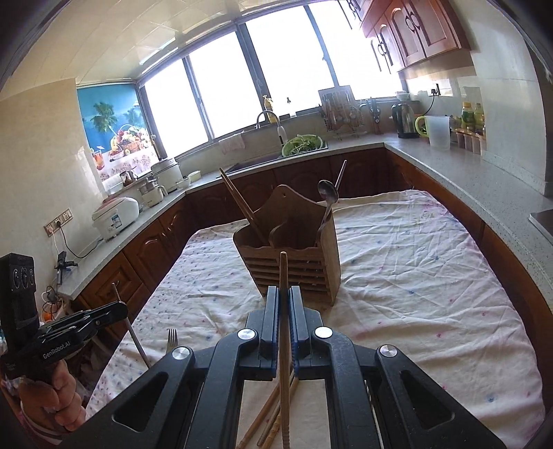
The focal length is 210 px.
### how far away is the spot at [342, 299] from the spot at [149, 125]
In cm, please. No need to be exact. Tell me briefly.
Between the spot at [149, 125] and the spot at [342, 299], the distance is 264 centimeters.

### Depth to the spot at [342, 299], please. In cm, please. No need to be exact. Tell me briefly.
The spot at [342, 299] appears at a camera distance of 33 centimeters.

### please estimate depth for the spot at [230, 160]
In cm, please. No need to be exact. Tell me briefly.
Relative to the camera, the spot at [230, 160] sits at a depth of 186 centimeters.

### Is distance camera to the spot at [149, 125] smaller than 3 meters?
Yes

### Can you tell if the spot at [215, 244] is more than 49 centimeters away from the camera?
Yes

